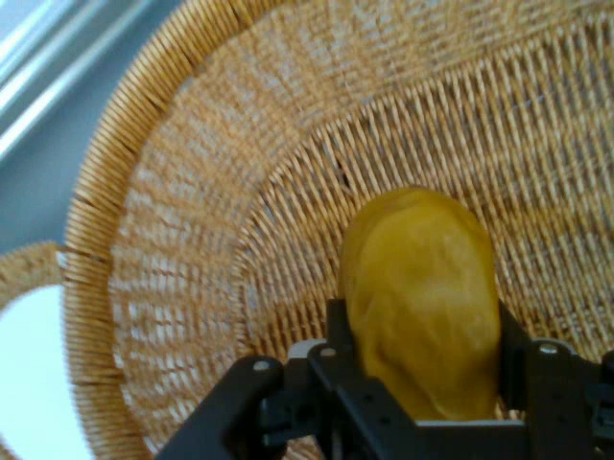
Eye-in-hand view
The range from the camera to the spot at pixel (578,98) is 25.0 cm.
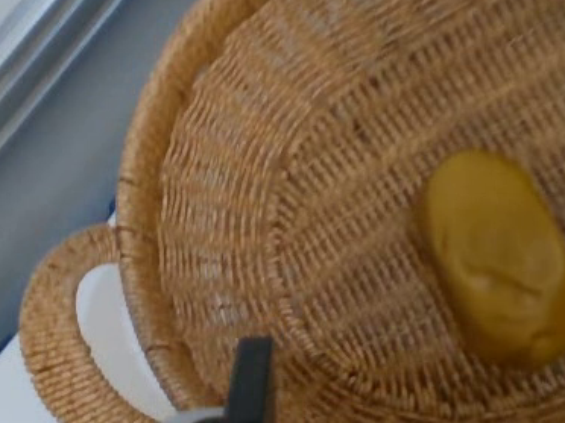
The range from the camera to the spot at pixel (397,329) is 40.5 cm.
